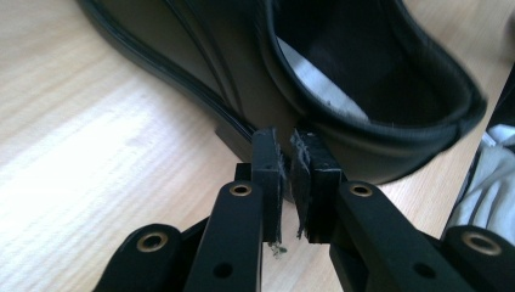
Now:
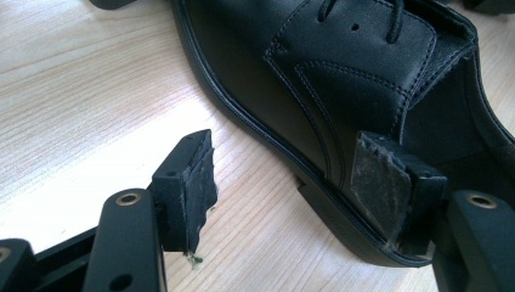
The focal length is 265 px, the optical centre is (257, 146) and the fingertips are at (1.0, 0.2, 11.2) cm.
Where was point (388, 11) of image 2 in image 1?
out of view
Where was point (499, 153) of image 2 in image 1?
[417, 56]
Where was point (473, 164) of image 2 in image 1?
[397, 80]
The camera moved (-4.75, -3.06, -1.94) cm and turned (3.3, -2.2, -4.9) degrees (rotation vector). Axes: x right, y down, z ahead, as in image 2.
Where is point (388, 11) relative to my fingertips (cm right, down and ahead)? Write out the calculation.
Match in image 1: out of view, so can't triangulate
Depth ≈ 11.7 cm
Right of the camera = (x - centre x) × depth / focal length = (388 - 257) × 11.7 / 265 = 5.8 cm
Down from the camera = (y - centre y) × depth / focal length = (11 - 146) × 11.7 / 265 = -6.0 cm
Offset = (right, down, depth) - fingertips = (5.8, -6.0, 11.7) - (1.0, 0.2, 11.2) = (4.8, -6.2, 0.5) cm
Would the fingertips close on that exact spot? no
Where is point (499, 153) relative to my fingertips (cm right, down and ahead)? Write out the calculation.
Match in image 1: (417, 56)
Lens distortion: small
Corrected for the turn = (417, 56) rotated by (-3.3, 2.2, 4.9) degrees = (435, 85)
Shift in y = 85 - 153 = -68 px
Pixels from centre = 85 - 146 = -61 px
Depth = (focal length × move down - pixels from centre × move ahead) / shift = (265 × (-3.06) - (-61) × (-1.94)) / (-68) = (-810.9 - 118.34) / (-68) = -929.24 / (-68) = 13.7 cm
Right of the camera ≈ 12.7 cm
Down from the camera ≈ 0.4 cm
Offset = (right, down, depth) - fingertips = (12.7, 0.4, 13.7) - (1.0, 0.2, 11.2) = (11.7, 0.2, 2.5) cm
Would the fingertips close on that exact spot? no
